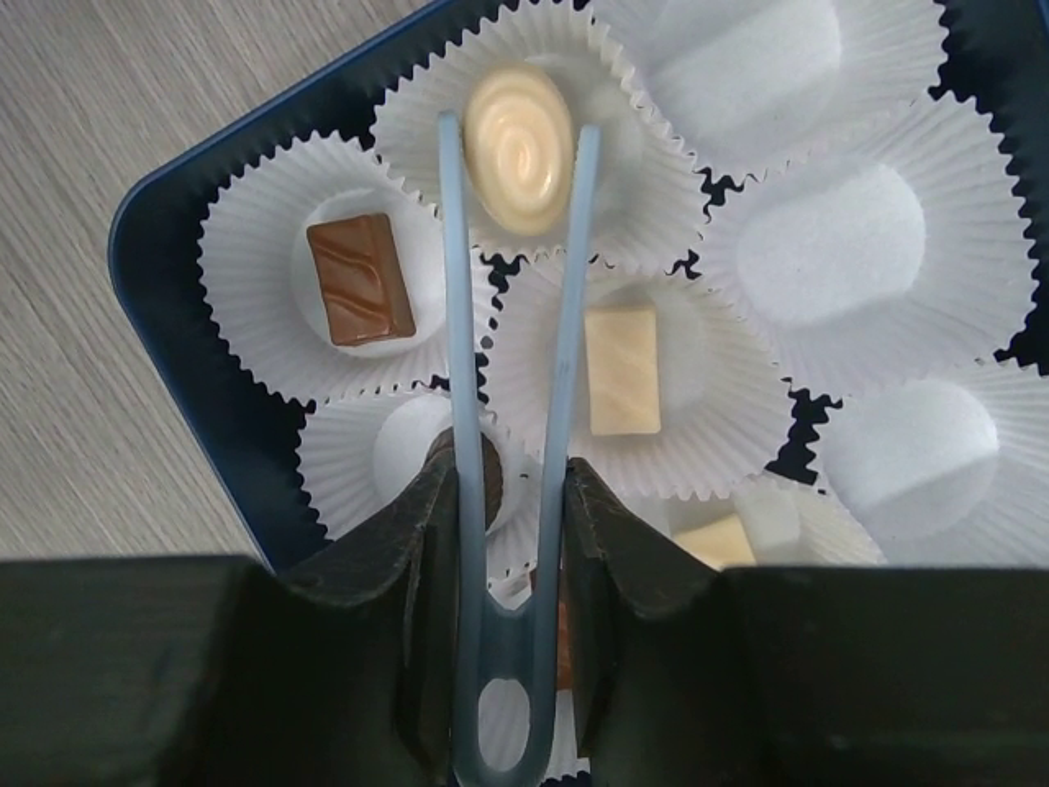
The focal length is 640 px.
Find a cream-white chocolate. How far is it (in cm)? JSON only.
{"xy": [515, 118], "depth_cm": 13.0}
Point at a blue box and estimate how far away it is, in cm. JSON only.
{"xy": [246, 430], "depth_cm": 15.3}
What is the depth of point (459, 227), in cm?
12.8
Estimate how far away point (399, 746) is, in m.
0.073
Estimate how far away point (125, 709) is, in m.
0.030
